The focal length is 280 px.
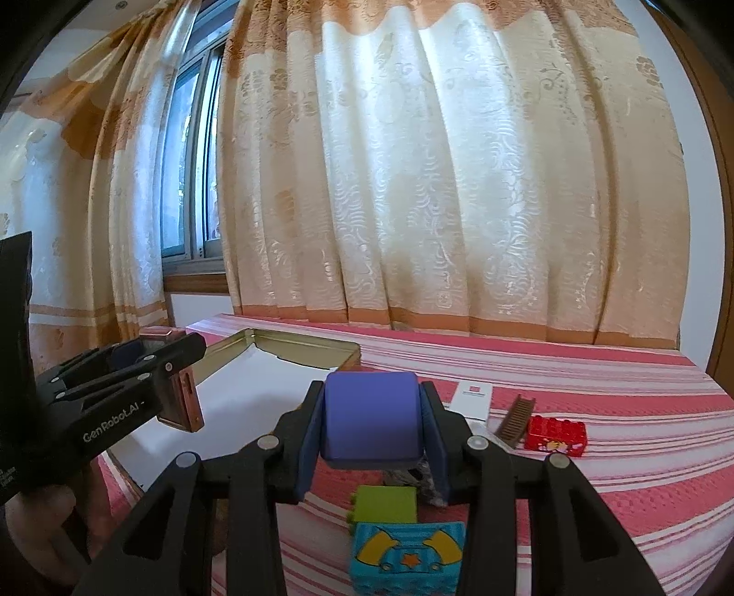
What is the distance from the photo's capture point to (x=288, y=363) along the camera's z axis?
0.397 m

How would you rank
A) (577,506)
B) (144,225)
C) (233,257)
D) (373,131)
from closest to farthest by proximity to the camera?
(577,506) → (373,131) → (233,257) → (144,225)

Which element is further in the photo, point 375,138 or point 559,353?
point 375,138

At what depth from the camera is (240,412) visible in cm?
27.9

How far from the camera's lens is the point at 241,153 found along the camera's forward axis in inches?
20.80

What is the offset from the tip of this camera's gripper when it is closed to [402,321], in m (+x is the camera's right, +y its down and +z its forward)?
(0.063, -0.026, 0.430)

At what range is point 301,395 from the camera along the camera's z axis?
321mm

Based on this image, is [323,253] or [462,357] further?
[323,253]

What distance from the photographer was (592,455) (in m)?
0.182

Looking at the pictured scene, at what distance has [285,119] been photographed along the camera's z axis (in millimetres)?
494

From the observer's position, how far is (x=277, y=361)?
1.300ft

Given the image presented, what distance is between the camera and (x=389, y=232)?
52.8cm

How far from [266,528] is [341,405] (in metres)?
0.060

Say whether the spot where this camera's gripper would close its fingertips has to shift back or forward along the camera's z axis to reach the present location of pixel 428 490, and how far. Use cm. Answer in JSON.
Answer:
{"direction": "forward", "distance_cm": 3.4}

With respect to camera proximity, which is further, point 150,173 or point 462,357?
point 150,173

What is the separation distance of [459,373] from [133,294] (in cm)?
103.5

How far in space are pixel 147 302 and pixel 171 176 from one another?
0.531 meters

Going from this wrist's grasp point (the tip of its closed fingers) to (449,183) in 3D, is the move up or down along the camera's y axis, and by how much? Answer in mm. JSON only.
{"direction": "up", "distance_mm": 262}

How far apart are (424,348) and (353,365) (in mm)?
181

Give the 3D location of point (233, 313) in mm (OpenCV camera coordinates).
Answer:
(-402, -7, 762)

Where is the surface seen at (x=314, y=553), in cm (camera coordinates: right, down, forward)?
(-3.7, 15.4, 13.2)

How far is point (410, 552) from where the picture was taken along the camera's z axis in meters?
0.111

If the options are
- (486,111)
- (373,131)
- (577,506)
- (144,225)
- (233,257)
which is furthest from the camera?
(144,225)

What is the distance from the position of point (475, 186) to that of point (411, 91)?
214 mm

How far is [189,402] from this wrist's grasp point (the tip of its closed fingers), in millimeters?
128

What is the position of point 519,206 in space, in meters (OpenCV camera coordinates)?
(0.250, -0.183, 0.401)

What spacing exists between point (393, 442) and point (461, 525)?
9.6 centimetres
